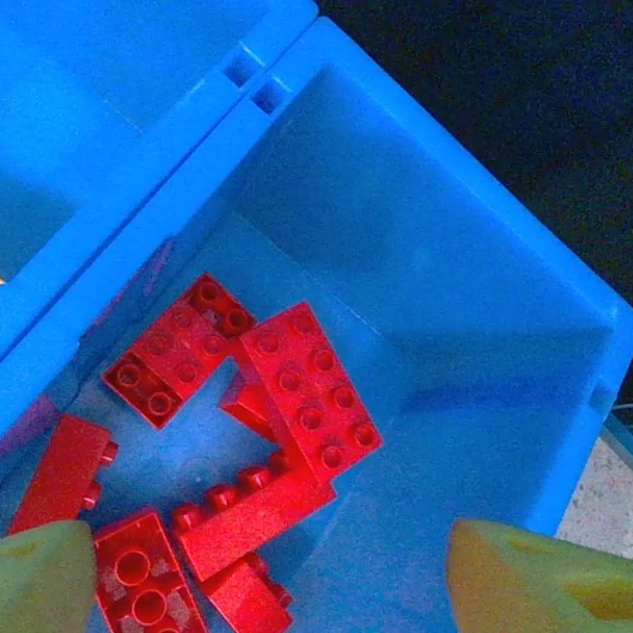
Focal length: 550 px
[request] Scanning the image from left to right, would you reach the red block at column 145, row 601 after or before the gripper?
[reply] before
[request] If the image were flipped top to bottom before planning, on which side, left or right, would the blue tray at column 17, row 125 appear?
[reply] left
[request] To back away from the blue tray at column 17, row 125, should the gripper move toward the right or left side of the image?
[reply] right
